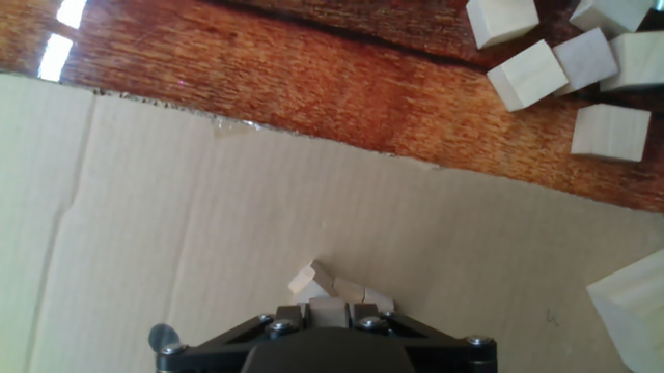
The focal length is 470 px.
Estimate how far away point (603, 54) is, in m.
0.278
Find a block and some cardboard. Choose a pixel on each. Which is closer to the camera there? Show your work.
Block: pixel (529, 77), depth ≈ 28.1 cm
Cardboard: pixel (211, 206), depth ≈ 31.5 cm
Comparison: 28.1 < 31.5
Closer: block
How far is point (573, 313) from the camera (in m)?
0.311
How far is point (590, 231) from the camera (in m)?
0.310
